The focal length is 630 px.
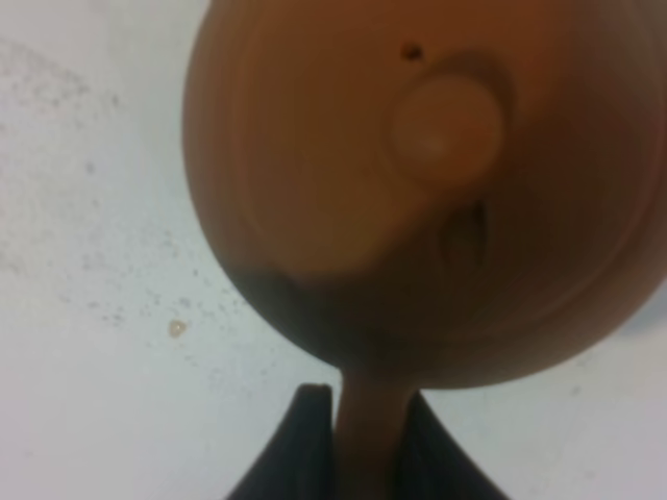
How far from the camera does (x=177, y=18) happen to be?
0.152m

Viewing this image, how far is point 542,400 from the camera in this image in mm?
169

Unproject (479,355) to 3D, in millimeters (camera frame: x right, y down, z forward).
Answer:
(37, 27, 163)

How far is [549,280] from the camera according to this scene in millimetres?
157

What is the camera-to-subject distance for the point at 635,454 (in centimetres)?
17.0

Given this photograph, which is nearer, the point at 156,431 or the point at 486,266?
the point at 486,266

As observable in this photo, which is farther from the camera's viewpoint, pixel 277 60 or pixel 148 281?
pixel 148 281

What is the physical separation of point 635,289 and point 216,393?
0.114m

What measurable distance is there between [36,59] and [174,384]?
92 mm

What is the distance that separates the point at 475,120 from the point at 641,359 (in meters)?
0.075

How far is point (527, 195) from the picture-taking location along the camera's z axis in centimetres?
15.3

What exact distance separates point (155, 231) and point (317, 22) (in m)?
0.068

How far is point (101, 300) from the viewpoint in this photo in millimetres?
176

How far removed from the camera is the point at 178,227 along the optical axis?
0.167m

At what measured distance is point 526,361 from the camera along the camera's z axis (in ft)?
0.539

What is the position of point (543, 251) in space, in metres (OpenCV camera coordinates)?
(0.050, 0.000, 0.155)

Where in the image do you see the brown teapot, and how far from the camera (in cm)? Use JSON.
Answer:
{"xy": [417, 188], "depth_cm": 15.3}
